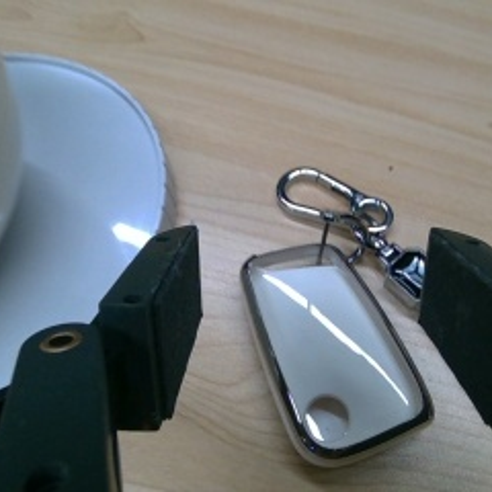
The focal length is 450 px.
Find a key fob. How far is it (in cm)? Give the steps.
Location: (335, 355)
Edges: (277, 251), (377, 450)
Size in pixels = sqrt((377 - 277)^2 + (450 - 251)^2) = 223 px
Physical size ≈ 6.6 cm
Depth = focal length * physical size / size in pixels = 450 * 6.6 / 223 = 13.3 cm
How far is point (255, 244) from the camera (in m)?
0.165
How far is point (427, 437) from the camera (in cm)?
13.2
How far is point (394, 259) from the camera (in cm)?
15.4
